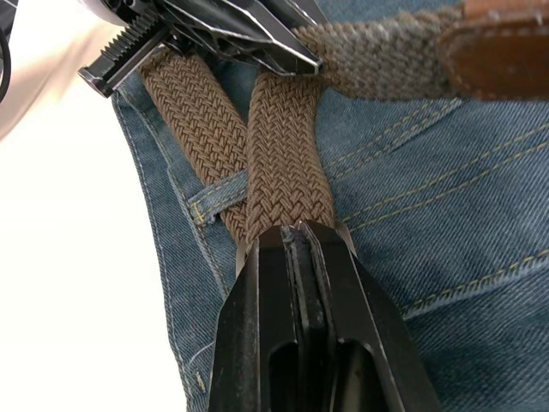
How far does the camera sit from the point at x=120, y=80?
15.2 cm

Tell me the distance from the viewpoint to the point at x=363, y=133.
12.9 cm

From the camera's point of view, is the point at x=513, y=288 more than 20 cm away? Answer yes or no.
No

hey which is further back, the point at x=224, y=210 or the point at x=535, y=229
The point at x=224, y=210

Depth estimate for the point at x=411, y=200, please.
11.1 cm

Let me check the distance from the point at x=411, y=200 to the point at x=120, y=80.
13.4 cm

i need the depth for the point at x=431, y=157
11.5 cm

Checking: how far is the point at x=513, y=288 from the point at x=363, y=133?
7.1 cm

